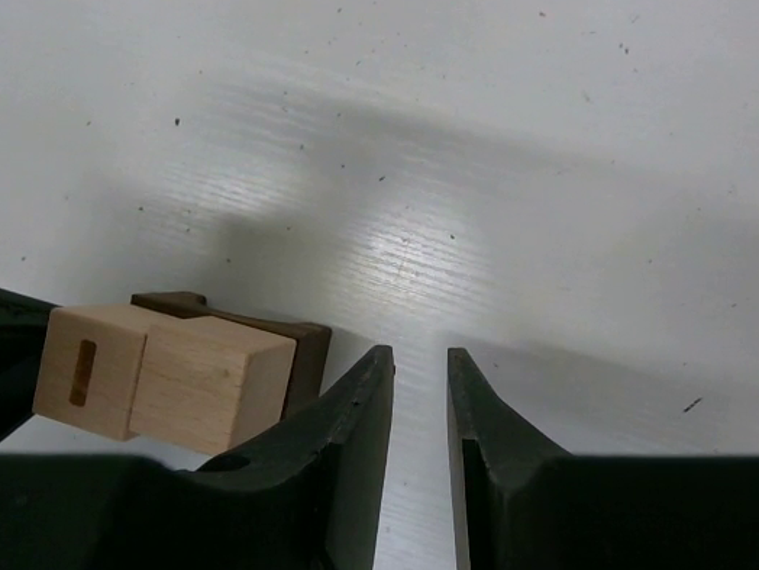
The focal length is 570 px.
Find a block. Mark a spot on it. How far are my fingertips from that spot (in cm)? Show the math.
Where the fingertips would meet: at (417, 360), depth ≈ 14.9 cm
Block: at (213, 382), depth ≈ 14.5 cm
Ahead = object depth − fingertip depth = 14.5 − 14.9 = -0.4 cm
Right of the fingertips ≈ -5.2 cm
Down from the fingertips ≈ 0.5 cm
Total distance = √(ahead² + right² + down²) = √((-0.4)² + (-5.2)² + 0.5²) = 5.2 cm
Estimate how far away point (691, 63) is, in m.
0.180
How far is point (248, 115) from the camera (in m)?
0.205
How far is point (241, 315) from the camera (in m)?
0.187
